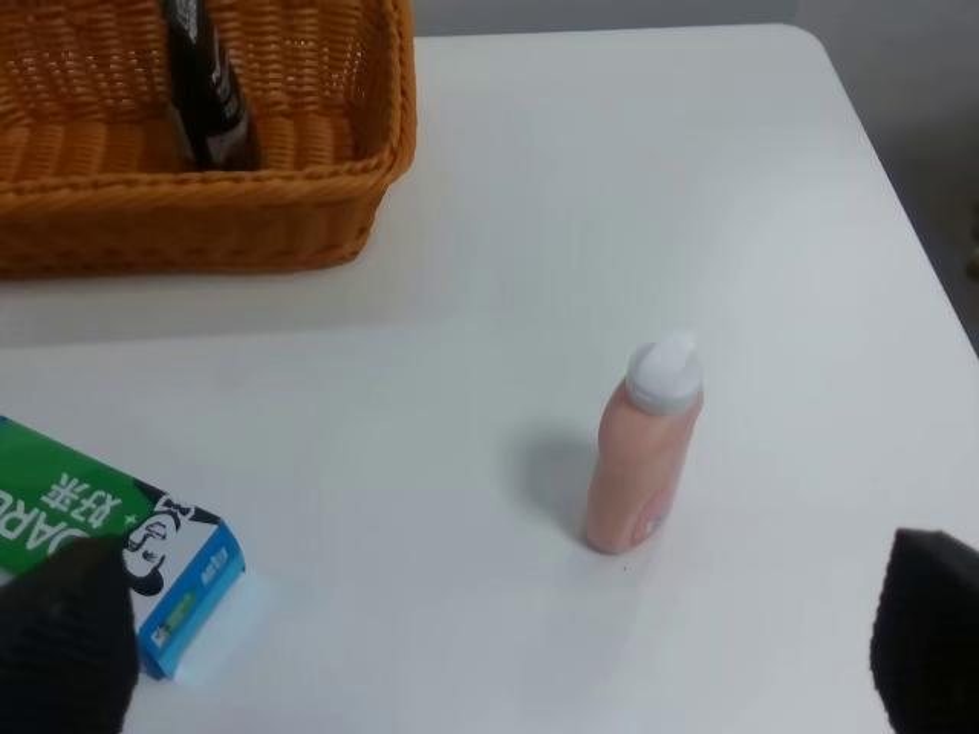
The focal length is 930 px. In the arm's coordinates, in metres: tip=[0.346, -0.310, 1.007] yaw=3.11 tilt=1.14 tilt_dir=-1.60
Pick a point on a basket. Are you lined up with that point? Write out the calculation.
Basket: pixel (185, 222)
Spot straight below the gripper: below the picture
Error right in the picture ≈ -0.146 m
Error up in the picture ≈ 0.315 m
Picture right, in the arm's axes = (cos(yaw), sin(yaw)) = (cos(3.11), sin(3.11)) = (-1.000, 0.032)
Picture up, in the arm's axes = (-sin(yaw), cos(yaw)) = (-0.032, -1.000)
Move = error right × picture right + error up × picture up = -0.146 × (-1.000, 0.032) + 0.315 × (-0.032, -1.000) = (0.136, -0.320) m
New position = tip + move = (0.346, -0.310) + (0.136, -0.320) = (0.482, -0.630) m
Distance to move = √(0.136² + (-0.320)²) = 0.348 m
Lined up (within 0.02 m)? 0.348 ≥ 0.02, so no
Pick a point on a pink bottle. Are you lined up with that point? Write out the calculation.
Pink bottle: pixel (641, 450)
Spot straight below the gripper: below the picture
Error right in the picture ≈ 0.061 m
Error up in the picture ≈ 0.158 m
Picture right, in the arm's axes = (cos(yaw), sin(yaw)) = (cos(3.11), sin(3.11)) = (-1.000, 0.032)
Picture up, in the arm's axes = (-sin(yaw), cos(yaw)) = (-0.032, -1.000)
Move = error right × picture right + error up × picture up = 0.061 × (-1.000, 0.032) + 0.158 × (-0.032, -1.000) = (-0.066, -0.156) m
New position = tip + move = (0.346, -0.310) + (-0.066, -0.156) = (0.280, -0.466) m
Distance to move = √((-0.066)² + (-0.156)²) = 0.169 m
Lined up (within 0.02 m)? 0.169 ≥ 0.02, so no
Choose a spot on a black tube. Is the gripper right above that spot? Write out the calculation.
Black tube: pixel (207, 84)
Spot straight below the gripper: below the picture
Error right in the picture ≈ -0.138 m
Error up in the picture ≈ 0.375 m
Picture right, in the arm's axes = (cos(yaw), sin(yaw)) = (cos(3.11), sin(3.11)) = (-1.000, 0.032)
Picture up, in the arm's axes = (-sin(yaw), cos(yaw)) = (-0.032, -1.000)
Move = error right × picture right + error up × picture up = -0.138 × (-1.000, 0.032) + 0.375 × (-0.032, -1.000) = (0.126, -0.379) m
New position = tip + move = (0.346, -0.310) + (0.126, -0.379) = (0.472, -0.689) m
Distance to move = √(0.126² + (-0.379)²) = 0.399 m
Lined up (within 0.02 m)? 0.399 ≥ 0.02, so no
